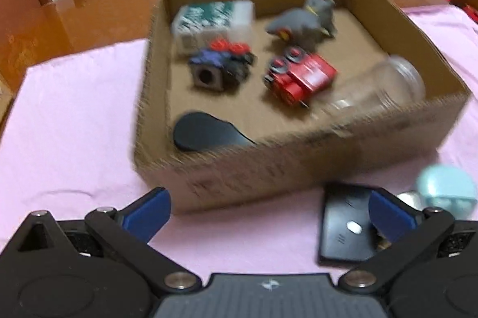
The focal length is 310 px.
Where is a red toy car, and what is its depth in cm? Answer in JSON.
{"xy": [297, 75], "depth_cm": 26.0}
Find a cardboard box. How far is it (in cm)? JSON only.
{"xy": [295, 154], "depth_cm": 19.2}
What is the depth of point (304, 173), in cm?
21.6
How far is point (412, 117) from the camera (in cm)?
19.4
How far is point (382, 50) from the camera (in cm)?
32.8
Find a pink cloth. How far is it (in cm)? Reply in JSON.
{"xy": [63, 160], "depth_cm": 25.5}
